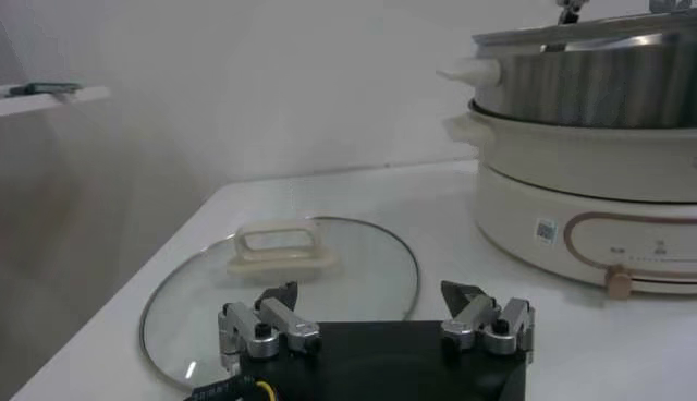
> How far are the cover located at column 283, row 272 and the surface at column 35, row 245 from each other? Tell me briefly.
Straight line: 28.6 inches.
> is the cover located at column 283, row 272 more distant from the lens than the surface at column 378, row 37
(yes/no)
No
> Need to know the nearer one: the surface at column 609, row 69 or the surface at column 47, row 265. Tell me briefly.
The surface at column 609, row 69.
